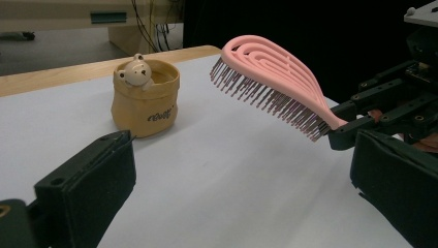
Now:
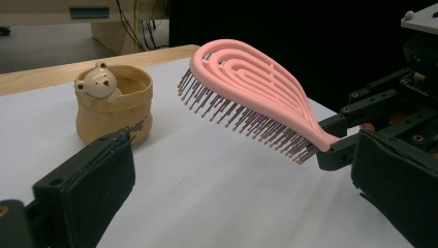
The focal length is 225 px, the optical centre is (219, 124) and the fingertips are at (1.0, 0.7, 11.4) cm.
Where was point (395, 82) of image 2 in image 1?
[401, 72]
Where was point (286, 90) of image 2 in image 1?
[301, 78]
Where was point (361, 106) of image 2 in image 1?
[369, 94]
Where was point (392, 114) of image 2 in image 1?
[398, 101]
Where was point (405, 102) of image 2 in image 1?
[410, 90]
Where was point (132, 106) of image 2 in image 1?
[163, 95]
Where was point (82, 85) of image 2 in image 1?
[123, 73]
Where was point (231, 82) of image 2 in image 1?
[256, 68]
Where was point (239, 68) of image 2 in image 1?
[261, 58]
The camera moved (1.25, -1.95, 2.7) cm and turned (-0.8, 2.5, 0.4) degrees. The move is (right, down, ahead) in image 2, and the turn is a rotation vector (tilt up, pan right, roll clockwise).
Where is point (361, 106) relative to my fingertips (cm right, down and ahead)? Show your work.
Same point in image 1: (369, 94)
Lens distortion: small, but there's too little parallax to triangulate reliably
Estimated depth ≈ 19.7 cm
Right of the camera = (x - centre x) × depth / focal length = (361 - 219) × 19.7 / 225 = 12.4 cm
Down from the camera = (y - centre y) × depth / focal length = (106 - 124) × 19.7 / 225 = -1.6 cm
From the fingertips = (right, down, depth) - fingertips = (12.4, -1.6, 19.7) - (1.0, 0.7, 11.4) = (11.4, -2.3, 8.3) cm
Between the fingers? no
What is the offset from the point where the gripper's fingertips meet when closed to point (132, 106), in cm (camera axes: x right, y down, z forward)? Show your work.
Same point in image 1: (163, 95)
Lens distortion: small
Corrected for the turn = (163, 95) rotated by (0.8, -2.5, -0.4) degrees = (152, 92)
Parallax in x = 152 - 132 = 20 px
Pixels from centre = 152 - 219 = -67 px
Depth = (focal length × move right - pixels from centre × move ahead) / parallax = (225 × 1.25 - (-67) × 2.7) / 20 = (281.25 - (-180.9)) / 20 = 462.15 / 20 = 23.1 cm
Right of the camera = (x - centre x) × depth / focal length = (132 - 219) × 23.1 / 225 = -8.9 cm
Down from the camera = (y - centre y) × depth / focal length = (106 - 124) × 23.1 / 225 = -1.8 cm
From the fingertips = (right, down, depth) - fingertips = (-8.9, -1.8, 23.1) - (1.0, 0.7, 11.4) = (-9.9, -2.5, 11.7) cm
Between the fingers? no
